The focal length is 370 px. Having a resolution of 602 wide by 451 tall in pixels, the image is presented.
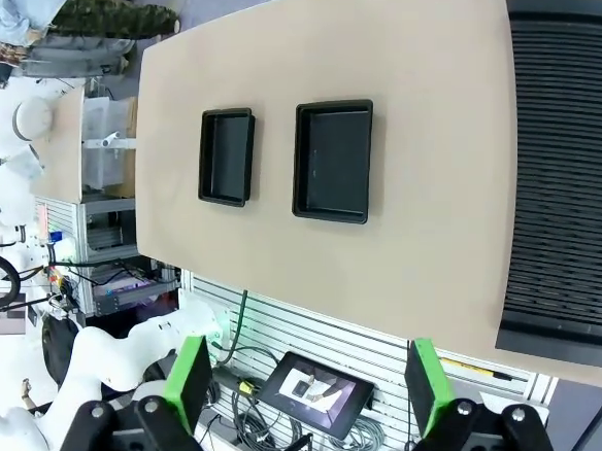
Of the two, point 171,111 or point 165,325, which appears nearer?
point 171,111

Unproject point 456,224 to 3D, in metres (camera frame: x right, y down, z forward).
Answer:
(0.223, -0.002, 0.500)

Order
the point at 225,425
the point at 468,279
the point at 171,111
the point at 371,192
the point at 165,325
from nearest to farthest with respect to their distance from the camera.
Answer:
the point at 468,279 < the point at 371,192 < the point at 171,111 < the point at 165,325 < the point at 225,425

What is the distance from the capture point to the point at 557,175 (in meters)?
0.389

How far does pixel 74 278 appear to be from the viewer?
172.2 centimetres

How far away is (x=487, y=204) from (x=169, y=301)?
2.460 m

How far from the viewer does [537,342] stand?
397 millimetres

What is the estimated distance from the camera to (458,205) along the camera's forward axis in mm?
495

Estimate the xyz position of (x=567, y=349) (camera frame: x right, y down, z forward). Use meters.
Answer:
(0.347, 0.157, 0.370)

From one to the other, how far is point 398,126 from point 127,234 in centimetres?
231.8

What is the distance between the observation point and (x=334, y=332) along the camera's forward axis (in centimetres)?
80.9

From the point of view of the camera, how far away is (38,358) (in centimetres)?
244.3

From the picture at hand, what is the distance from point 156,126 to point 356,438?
943 mm

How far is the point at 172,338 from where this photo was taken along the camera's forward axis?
92.0 centimetres

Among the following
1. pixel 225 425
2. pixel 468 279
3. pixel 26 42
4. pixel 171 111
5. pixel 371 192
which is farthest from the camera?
pixel 26 42

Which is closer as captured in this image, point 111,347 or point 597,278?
point 597,278

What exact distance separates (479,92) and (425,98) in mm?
84

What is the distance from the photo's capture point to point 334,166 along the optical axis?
0.608 meters

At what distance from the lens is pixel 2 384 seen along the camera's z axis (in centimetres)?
210.5

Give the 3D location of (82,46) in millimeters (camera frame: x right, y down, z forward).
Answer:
(-1582, -1324, 2136)

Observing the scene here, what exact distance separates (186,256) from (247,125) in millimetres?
376

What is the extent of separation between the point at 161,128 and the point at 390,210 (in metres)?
0.637

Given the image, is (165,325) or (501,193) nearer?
(501,193)
